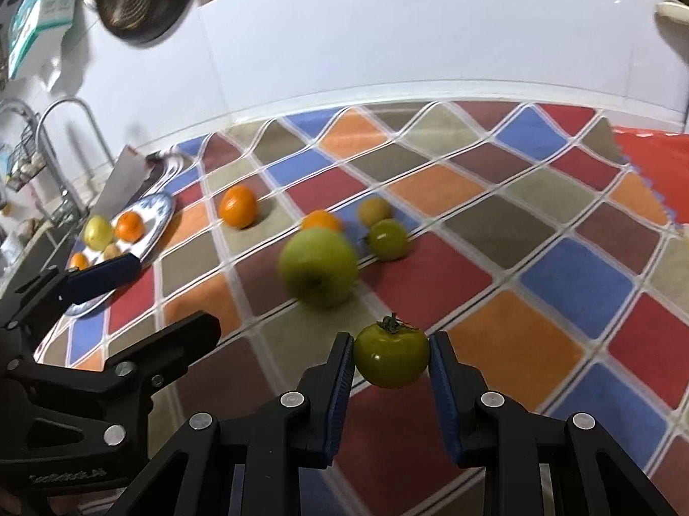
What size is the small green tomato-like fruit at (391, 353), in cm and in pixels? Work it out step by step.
True size ≈ 2.6 cm
Edges: (375, 323), (409, 384)
Size in the image = sqrt((409 - 375)^2 + (384 - 323)^2) = 70 px
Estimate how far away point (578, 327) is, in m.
0.162
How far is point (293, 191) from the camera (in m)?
0.304
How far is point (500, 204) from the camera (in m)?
0.250
